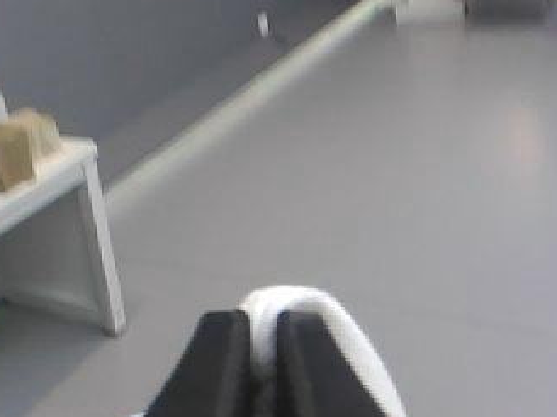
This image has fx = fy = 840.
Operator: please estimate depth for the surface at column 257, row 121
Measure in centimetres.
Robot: 426.2 centimetres
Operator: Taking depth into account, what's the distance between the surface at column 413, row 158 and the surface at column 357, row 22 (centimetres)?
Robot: 245.9 centimetres
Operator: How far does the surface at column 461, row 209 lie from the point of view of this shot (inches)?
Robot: 125.1 inches
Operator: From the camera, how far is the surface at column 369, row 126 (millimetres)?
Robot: 4029 millimetres
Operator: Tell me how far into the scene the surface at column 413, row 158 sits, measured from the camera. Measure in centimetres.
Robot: 363.5 centimetres
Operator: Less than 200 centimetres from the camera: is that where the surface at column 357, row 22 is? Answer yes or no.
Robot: No
